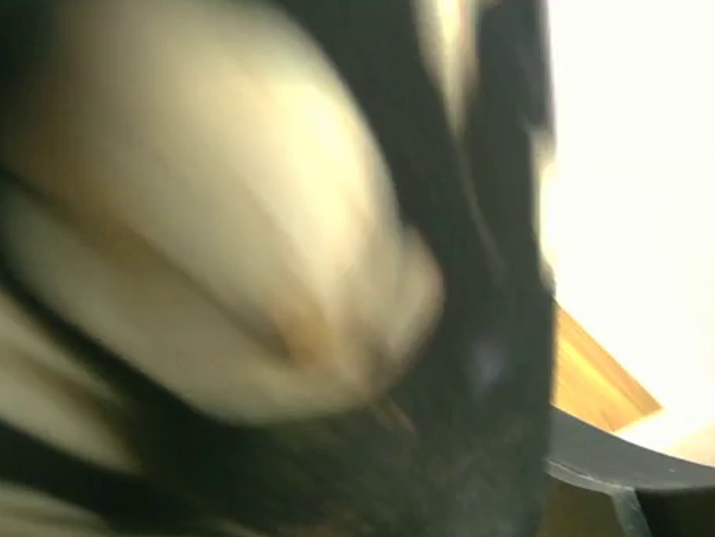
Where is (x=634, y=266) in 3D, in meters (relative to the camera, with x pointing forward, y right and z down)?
(0.675, 0.289, -0.003)

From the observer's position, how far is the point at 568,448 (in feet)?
0.277

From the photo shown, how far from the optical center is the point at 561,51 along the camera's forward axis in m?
0.685

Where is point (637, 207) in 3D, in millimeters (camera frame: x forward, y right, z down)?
(655, 284, -62)

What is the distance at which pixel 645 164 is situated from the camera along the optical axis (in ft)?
2.086

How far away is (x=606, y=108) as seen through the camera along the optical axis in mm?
656

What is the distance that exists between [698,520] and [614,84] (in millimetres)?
669

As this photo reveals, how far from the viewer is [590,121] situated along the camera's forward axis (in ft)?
2.218

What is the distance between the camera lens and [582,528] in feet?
0.204

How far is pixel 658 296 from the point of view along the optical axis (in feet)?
2.167

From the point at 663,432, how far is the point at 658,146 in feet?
1.095

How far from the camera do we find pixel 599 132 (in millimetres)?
670

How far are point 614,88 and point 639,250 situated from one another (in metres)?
0.167

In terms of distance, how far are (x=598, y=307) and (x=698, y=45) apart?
0.954 feet

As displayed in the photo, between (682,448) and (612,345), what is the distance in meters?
0.266

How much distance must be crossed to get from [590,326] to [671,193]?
0.540 feet

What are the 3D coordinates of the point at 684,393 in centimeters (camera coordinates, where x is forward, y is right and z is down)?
(65.3, 32.8, 12.6)

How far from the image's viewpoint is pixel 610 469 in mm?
74
